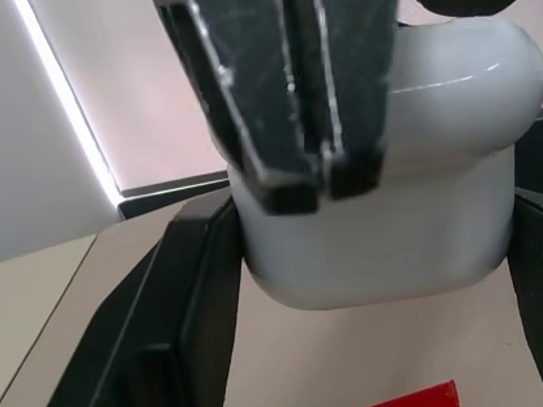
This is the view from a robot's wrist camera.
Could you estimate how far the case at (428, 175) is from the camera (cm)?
7.9
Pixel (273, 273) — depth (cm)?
9.1
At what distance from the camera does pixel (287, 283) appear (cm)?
9.1
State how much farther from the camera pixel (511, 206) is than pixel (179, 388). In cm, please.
2.0
